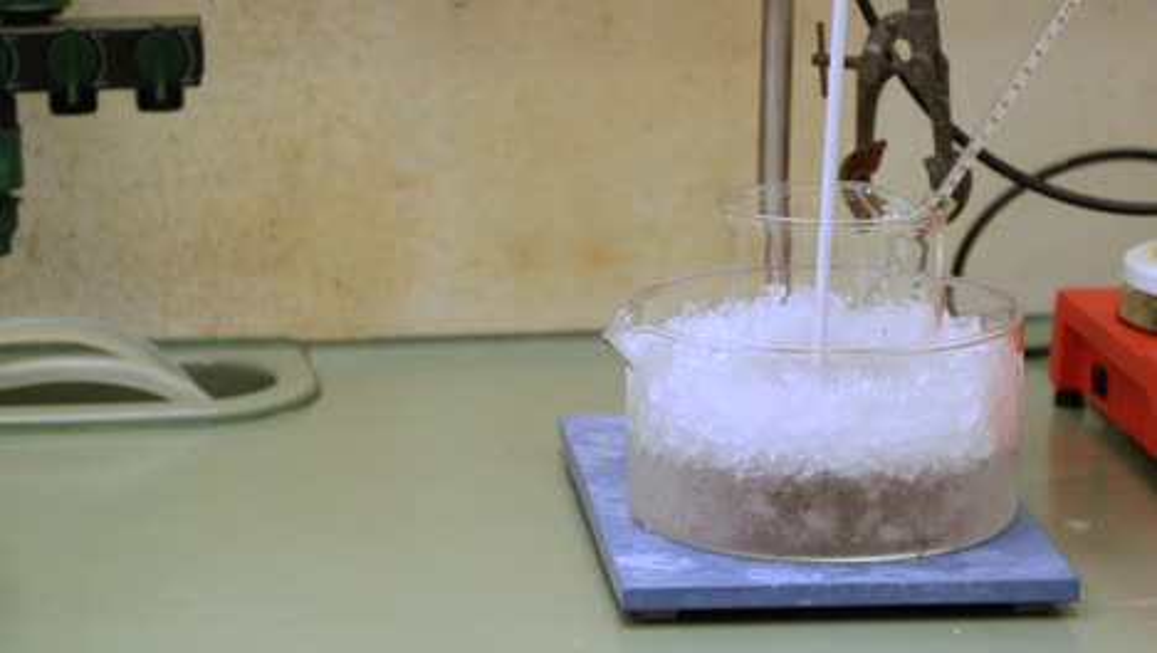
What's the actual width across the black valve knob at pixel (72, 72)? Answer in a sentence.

To grasp the black valve knob at pixel (72, 72), the gripper must open about 2.8 cm.

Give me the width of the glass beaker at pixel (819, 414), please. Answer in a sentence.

From the image, the width of the glass beaker at pixel (819, 414) is estimated at 18.7 cm.

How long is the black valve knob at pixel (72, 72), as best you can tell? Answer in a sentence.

From one end to the other, the black valve knob at pixel (72, 72) is roughly 4.6 cm.

